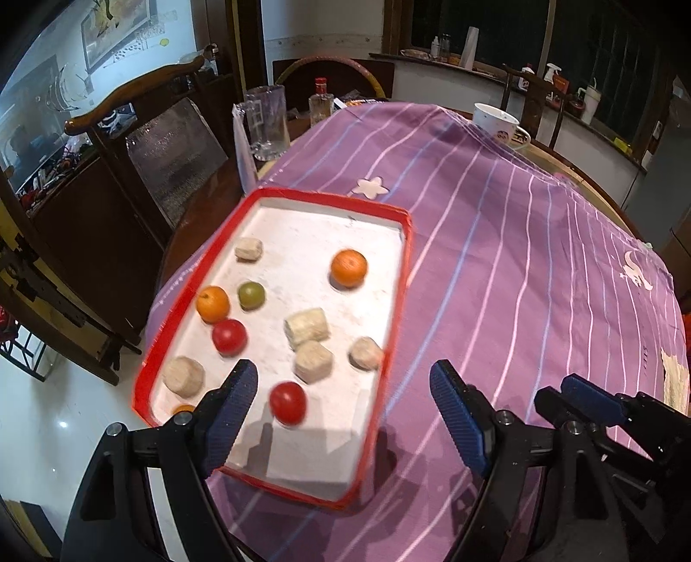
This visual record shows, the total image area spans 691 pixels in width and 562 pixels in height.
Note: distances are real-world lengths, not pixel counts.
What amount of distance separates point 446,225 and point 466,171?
0.17m

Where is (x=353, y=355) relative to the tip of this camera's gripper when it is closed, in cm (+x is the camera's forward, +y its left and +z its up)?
(8.3, -0.8, -1.8)

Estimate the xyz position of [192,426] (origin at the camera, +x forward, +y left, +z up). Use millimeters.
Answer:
(67, 48, -43)

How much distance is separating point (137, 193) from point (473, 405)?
25.92 inches

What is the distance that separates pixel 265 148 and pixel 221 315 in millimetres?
398

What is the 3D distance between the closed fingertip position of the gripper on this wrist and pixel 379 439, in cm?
10.7

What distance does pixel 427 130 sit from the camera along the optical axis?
436 millimetres

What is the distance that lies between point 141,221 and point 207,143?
288 mm

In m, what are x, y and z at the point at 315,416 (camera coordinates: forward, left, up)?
(0.199, 0.023, -0.102)

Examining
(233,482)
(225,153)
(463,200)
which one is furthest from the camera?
(225,153)

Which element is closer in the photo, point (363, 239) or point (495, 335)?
point (495, 335)

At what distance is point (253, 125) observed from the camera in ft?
1.42

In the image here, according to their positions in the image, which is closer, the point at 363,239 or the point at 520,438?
the point at 520,438

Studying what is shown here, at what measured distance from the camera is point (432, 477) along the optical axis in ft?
0.55

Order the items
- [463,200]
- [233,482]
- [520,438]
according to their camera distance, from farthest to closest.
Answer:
[463,200], [233,482], [520,438]

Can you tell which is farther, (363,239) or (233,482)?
(363,239)

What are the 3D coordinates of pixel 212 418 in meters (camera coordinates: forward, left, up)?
(0.072, 0.043, -0.041)

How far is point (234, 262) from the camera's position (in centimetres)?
28.9

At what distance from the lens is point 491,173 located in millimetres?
418

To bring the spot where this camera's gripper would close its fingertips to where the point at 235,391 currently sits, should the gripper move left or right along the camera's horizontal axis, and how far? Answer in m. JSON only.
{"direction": "left", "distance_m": 0.041}

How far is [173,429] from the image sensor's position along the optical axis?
6.3 cm

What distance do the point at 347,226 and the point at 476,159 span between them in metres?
0.34

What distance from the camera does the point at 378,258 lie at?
290 mm

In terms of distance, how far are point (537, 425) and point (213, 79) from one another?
1.59m

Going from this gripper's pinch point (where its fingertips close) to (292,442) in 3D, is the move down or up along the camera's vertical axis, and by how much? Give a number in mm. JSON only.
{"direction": "down", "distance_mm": 87}

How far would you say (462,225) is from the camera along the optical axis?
32.3cm

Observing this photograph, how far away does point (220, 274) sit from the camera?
0.915 ft
